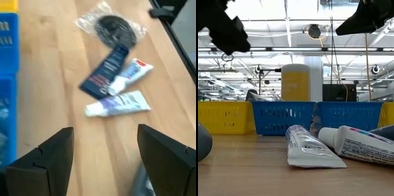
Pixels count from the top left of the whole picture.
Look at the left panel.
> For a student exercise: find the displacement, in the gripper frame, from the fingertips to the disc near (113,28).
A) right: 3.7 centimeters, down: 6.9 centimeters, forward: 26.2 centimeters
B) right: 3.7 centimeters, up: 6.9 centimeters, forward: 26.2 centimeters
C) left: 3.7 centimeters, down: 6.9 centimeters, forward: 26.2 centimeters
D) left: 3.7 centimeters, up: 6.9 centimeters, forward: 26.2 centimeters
B
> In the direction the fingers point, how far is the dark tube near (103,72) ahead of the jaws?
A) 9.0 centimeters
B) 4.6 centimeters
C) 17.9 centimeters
C
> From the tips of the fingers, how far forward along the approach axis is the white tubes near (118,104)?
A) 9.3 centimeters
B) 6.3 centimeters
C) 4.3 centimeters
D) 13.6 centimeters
D
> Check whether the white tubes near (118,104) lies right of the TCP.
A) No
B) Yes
B
